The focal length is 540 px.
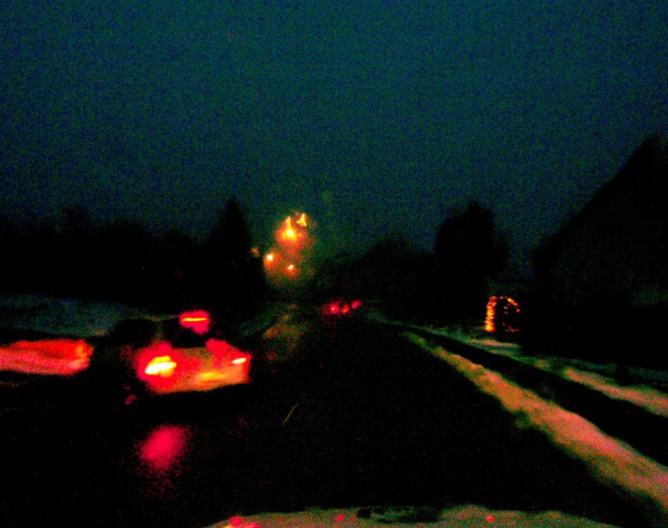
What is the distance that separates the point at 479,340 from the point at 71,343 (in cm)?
1379

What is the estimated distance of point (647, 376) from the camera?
9901mm

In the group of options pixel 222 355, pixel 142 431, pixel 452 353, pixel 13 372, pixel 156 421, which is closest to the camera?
pixel 142 431

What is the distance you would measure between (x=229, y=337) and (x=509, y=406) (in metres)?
4.35

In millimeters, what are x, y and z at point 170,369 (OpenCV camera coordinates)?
(-2293, 1508, 7957)

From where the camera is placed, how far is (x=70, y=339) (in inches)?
573

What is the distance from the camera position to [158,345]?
8.18 meters

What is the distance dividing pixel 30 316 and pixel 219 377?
11868mm

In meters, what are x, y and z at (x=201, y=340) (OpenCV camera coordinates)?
(-1.93, 1.14, 8.30)

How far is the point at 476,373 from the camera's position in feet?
35.6

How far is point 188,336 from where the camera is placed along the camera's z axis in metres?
8.19

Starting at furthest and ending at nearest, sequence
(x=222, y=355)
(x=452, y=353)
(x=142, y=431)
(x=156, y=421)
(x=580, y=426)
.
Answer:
(x=452, y=353) > (x=222, y=355) > (x=156, y=421) > (x=142, y=431) > (x=580, y=426)

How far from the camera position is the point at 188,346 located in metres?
8.18

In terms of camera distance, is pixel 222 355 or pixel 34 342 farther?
pixel 34 342

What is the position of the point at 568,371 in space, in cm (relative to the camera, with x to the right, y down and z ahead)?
(490, 219, 1057)

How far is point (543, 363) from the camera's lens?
40.5 ft

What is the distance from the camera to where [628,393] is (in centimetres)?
803

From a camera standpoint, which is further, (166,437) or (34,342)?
(34,342)

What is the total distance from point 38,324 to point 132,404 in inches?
408

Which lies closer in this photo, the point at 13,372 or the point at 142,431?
the point at 142,431

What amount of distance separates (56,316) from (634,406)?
56.0 feet

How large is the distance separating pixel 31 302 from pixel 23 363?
26.1ft

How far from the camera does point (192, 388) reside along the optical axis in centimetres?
807
